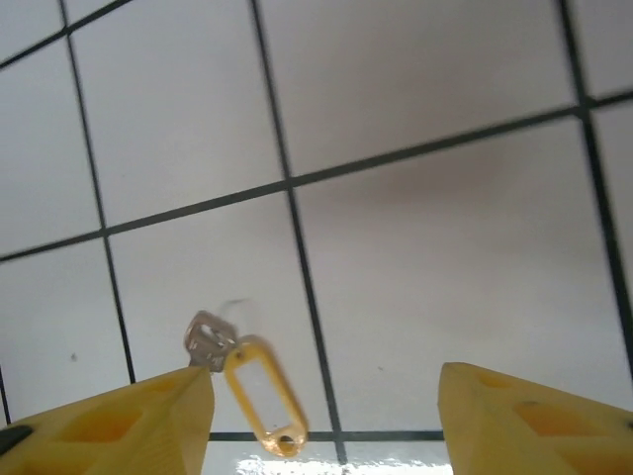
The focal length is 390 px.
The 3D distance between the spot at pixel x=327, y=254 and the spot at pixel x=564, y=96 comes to 9.2 centimeters.
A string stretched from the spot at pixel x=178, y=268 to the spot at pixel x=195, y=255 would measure 1.1 centimeters.
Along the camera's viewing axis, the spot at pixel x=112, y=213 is 18.5 centimeters out.
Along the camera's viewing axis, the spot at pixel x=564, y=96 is 11.9 centimeters out.
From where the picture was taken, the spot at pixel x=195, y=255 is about 17.0 centimeters away.
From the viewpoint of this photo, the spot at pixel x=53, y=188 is 19.8 centimeters away.
